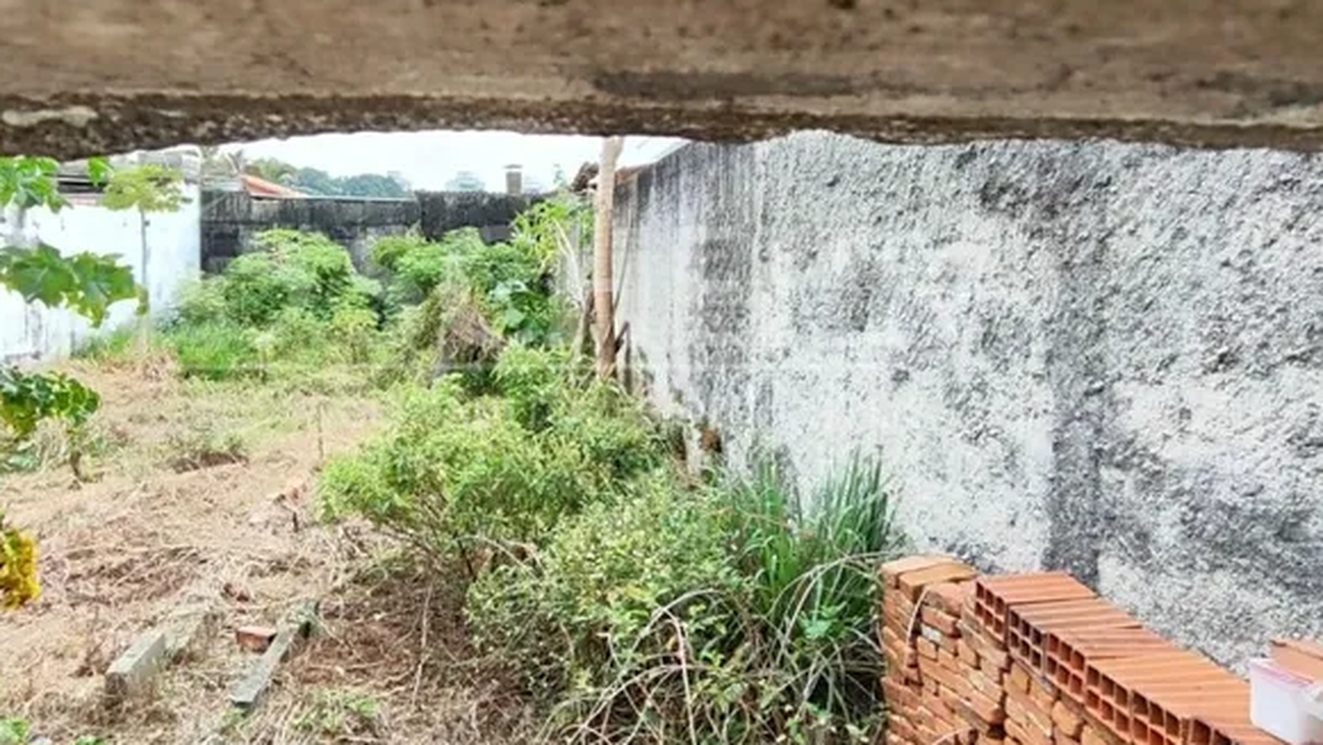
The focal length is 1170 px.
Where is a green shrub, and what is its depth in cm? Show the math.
Pixel: (704, 625)
Endpoints: (472, 625), (873, 625)
Span in the image = 873 - 472 = 401 px
Actual span: about 136.4 cm
Depth = focal length * actual span / span in the image = 1170 * 136.4 / 401 = 398.0 cm
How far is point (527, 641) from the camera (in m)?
4.351
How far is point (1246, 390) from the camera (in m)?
2.640
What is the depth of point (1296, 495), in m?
2.516
